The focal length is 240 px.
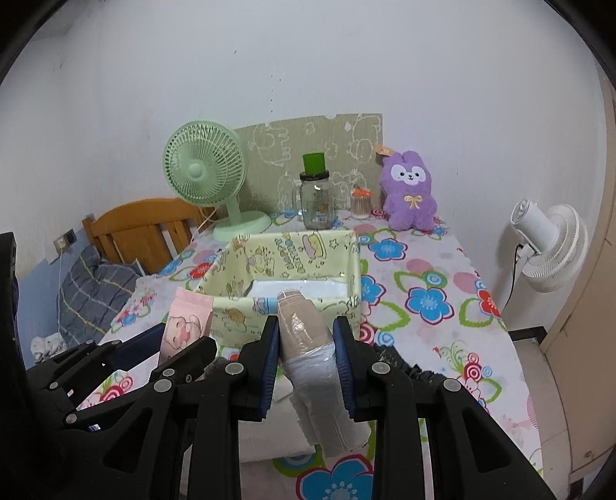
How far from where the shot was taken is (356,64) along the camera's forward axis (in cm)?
45.1

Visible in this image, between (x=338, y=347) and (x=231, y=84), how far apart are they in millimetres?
747

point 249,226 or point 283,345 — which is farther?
point 249,226

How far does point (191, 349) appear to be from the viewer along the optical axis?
4.79 inches

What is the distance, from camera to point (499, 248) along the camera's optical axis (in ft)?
2.104

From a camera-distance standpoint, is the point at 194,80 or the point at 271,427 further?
the point at 194,80

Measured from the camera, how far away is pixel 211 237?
0.649m

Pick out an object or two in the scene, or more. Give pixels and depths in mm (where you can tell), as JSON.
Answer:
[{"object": "yellow fabric box", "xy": [292, 276], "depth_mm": 398}, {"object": "purple plush", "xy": [409, 192], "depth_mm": 508}, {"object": "glass jar", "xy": [317, 200]}, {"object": "small swab pot", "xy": [361, 201], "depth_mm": 587}, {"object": "beige plastic-wrapped soft roll", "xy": [308, 346], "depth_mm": 107}, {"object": "green fan", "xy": [216, 184], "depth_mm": 485}]

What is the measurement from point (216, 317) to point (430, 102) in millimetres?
702

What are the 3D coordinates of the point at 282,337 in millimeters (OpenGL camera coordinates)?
(-12, -37, -114)

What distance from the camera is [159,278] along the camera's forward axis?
49.4 centimetres

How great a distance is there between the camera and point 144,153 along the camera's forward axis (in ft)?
2.216

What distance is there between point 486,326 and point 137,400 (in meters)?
0.388

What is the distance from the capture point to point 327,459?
17.3 cm

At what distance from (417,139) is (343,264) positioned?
1.495 feet

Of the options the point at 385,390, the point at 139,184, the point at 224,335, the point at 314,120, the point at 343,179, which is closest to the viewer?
the point at 385,390

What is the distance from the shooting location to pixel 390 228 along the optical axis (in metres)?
0.549

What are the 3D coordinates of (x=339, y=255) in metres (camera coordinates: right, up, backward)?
(0.052, 0.013, -0.365)
